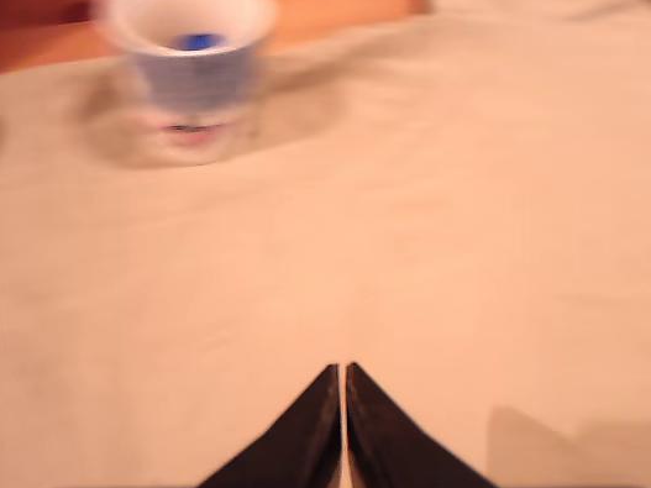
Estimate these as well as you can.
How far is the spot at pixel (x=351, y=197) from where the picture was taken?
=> 0.328 metres
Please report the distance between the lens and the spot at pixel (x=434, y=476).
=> 0.078 metres
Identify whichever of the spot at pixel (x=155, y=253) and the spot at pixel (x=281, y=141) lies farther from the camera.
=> the spot at pixel (x=281, y=141)
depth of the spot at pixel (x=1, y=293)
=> 0.265 metres
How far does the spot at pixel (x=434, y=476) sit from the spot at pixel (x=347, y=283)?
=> 0.213 metres
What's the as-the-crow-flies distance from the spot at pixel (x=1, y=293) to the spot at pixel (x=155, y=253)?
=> 0.072 metres
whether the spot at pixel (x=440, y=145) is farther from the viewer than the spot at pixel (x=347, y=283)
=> yes
